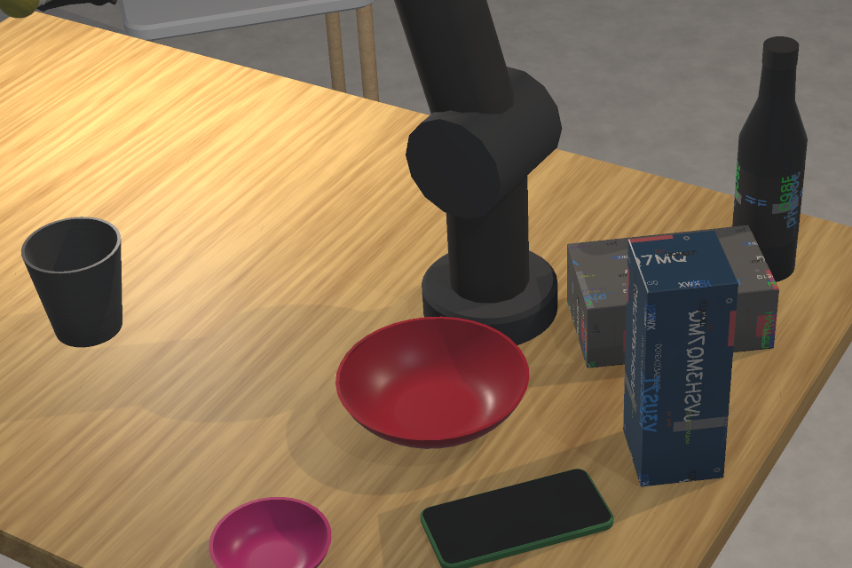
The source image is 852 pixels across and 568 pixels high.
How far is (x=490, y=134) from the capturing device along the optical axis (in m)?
1.339

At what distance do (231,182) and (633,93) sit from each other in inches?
72.40

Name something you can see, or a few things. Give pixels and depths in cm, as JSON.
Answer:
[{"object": "phone", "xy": [516, 519], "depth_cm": 127.4}, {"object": "box", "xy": [678, 357], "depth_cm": 123.2}]

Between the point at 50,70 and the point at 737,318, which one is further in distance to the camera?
the point at 50,70

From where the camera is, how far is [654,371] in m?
1.238

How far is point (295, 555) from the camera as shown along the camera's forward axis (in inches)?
49.66

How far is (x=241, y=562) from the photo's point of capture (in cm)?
125.8

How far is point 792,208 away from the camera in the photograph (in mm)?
1474

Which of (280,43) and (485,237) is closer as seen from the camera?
(485,237)

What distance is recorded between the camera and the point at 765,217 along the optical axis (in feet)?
4.839

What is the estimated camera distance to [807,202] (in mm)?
3051

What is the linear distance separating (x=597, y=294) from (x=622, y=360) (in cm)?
6.6

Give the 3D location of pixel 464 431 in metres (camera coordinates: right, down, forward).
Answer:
(0.032, 0.123, 1.366)

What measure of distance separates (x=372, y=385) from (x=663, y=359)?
0.285 metres

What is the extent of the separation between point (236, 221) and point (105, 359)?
23.6 centimetres

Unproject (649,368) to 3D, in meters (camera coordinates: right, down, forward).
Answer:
(0.168, 0.064, 1.236)

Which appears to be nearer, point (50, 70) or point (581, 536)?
point (581, 536)

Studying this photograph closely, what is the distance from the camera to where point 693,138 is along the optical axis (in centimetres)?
325.5
